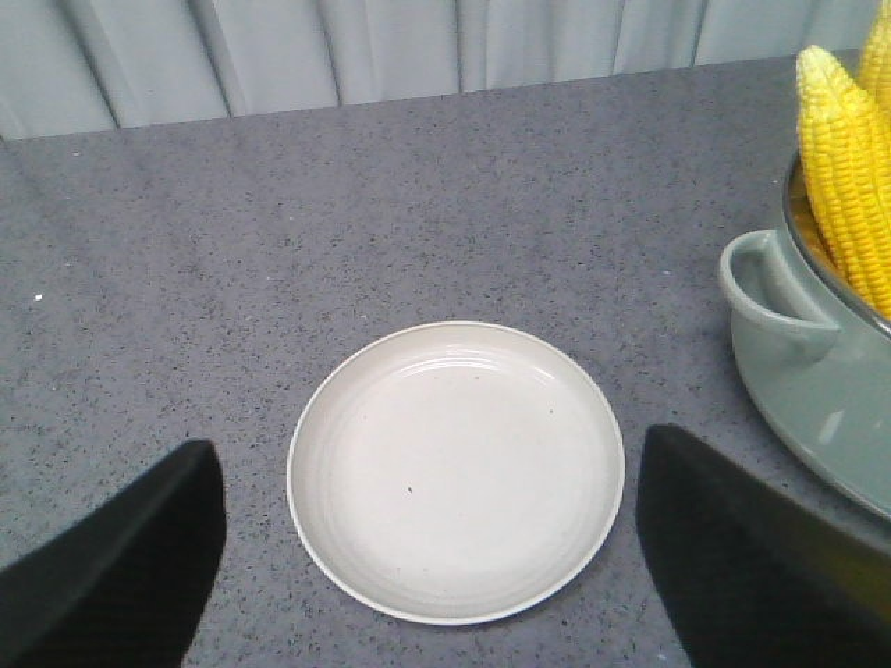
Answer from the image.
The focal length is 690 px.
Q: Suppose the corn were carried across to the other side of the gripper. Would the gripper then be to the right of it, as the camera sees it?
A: Yes
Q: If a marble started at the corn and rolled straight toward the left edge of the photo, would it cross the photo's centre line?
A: Yes
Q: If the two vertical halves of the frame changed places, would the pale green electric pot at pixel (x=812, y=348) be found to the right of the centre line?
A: No
